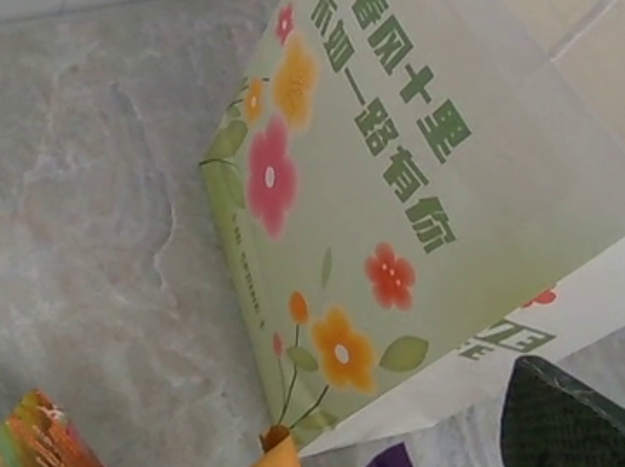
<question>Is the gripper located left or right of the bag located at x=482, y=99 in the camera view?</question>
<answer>Left.</answer>
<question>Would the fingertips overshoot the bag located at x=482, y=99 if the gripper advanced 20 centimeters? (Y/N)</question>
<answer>Y.</answer>
